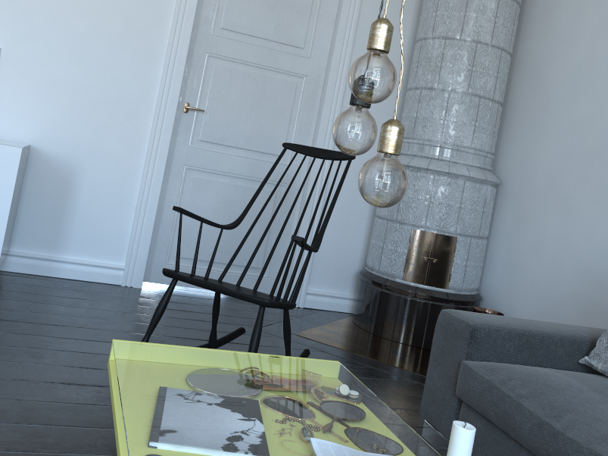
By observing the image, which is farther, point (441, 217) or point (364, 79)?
point (441, 217)

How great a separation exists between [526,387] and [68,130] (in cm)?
287

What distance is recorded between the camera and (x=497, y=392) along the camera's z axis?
212 centimetres

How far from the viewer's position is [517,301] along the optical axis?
391 centimetres

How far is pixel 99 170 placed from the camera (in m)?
3.91

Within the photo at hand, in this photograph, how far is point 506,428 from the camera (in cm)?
206

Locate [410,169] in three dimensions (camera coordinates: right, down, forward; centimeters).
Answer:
(64, -35, 398)

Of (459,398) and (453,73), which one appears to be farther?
(453,73)

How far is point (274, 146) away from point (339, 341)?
51.8 inches

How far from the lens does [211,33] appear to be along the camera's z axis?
4050 mm

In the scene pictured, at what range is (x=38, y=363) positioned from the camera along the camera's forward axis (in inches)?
99.7

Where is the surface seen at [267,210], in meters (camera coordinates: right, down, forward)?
(-0.24, -0.12, 4.33)

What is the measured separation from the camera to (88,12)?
3.75 meters

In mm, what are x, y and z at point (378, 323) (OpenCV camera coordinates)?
(438, 554, 4048)

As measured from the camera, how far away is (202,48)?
13.3 feet

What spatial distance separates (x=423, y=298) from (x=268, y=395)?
6.18 meters

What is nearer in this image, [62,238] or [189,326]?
[189,326]

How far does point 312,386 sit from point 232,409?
46.2 inches

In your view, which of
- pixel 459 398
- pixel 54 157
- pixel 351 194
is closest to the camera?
pixel 459 398

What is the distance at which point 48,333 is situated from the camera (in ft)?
9.50

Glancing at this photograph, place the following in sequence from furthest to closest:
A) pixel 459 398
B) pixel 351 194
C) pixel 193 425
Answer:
pixel 193 425
pixel 351 194
pixel 459 398

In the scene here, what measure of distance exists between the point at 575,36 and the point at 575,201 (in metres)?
0.95

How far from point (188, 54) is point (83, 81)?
0.65 meters
